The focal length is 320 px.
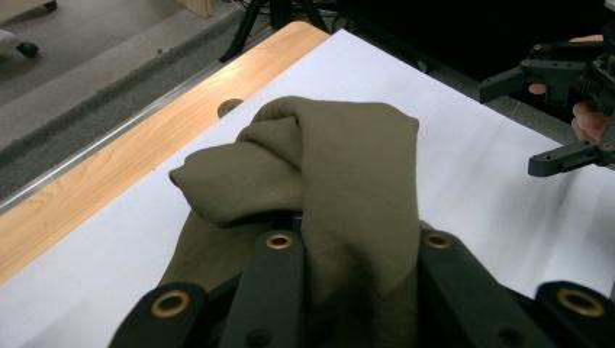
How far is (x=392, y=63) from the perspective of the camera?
20.73 inches

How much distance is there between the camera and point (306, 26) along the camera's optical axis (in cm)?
59.1

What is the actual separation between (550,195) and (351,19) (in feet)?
4.340

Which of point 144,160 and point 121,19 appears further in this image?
point 121,19

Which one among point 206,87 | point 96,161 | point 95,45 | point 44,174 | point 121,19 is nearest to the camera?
point 96,161

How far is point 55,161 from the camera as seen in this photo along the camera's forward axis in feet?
3.573

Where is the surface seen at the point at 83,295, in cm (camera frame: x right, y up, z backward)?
(-22.6, -12.3, -31.5)

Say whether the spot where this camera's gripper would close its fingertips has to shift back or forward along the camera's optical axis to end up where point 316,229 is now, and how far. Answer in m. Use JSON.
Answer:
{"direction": "back", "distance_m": 0.038}

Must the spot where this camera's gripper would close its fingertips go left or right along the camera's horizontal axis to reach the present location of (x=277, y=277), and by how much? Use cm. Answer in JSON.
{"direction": "left", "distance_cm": 1.7}

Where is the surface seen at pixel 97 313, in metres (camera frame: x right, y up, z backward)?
(-0.205, -0.138, -0.306)

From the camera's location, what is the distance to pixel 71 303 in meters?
0.310

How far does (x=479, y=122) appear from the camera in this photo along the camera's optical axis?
1.525ft

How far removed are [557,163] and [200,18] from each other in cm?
168.2

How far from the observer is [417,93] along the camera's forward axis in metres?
0.492

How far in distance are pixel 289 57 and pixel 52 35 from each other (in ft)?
4.921

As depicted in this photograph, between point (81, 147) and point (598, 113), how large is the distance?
4.483ft

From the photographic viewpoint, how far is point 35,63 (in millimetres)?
1331

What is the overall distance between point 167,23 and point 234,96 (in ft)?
4.313

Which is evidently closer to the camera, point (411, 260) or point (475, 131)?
point (411, 260)

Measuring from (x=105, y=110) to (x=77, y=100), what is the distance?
0.133 m

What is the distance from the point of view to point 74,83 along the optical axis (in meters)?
1.284

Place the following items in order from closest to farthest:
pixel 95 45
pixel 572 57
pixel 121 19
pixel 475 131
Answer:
pixel 572 57
pixel 475 131
pixel 95 45
pixel 121 19

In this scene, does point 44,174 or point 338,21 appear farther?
point 338,21

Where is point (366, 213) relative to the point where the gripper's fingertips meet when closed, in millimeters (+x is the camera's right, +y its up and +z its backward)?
(3, -3, 40)

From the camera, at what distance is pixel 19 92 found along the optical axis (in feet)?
4.082

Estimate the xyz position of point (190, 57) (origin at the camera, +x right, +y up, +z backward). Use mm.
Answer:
(-520, 522, -1402)

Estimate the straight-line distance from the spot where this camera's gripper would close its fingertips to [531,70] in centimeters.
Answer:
28.1
